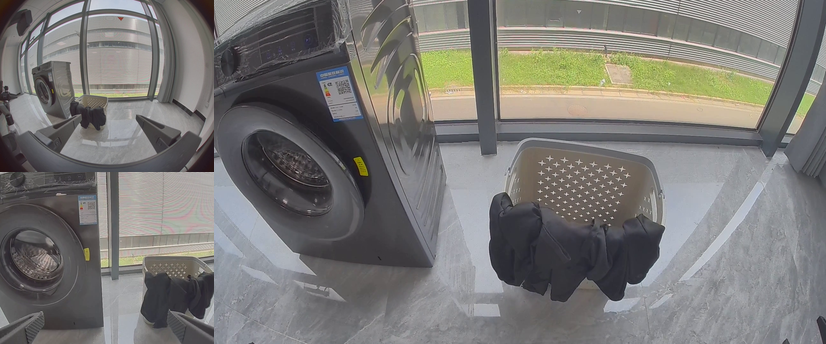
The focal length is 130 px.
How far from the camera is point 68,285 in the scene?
58.0cm

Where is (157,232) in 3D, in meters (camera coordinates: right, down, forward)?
(0.499, -0.243, 1.241)

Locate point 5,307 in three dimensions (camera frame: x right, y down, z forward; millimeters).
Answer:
(-556, 283, 597)

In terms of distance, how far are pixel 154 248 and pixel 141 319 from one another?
76.5cm

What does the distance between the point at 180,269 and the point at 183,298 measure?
31.3 centimetres

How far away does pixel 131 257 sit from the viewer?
1319 mm

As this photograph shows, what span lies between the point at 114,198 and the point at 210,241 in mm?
1339

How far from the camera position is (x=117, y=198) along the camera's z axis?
3.049ft

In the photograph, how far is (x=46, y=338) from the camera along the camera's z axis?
649mm

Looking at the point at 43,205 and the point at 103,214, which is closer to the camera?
the point at 43,205

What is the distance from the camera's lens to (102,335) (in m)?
0.69

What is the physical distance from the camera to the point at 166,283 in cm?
56.8

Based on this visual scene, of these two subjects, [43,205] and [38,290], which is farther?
[38,290]

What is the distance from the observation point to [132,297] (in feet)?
3.21

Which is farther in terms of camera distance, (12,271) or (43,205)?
(12,271)

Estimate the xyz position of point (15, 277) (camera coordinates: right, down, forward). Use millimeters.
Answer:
(-434, 98, 545)

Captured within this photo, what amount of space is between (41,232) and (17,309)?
0.47 metres

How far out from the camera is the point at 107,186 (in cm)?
95.0

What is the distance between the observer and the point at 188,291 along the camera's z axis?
0.56m

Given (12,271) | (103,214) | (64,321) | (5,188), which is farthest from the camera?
(103,214)

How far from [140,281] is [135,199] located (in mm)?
736

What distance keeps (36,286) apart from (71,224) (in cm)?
34.9

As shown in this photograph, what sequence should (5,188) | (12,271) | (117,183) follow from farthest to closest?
(117,183) → (12,271) → (5,188)
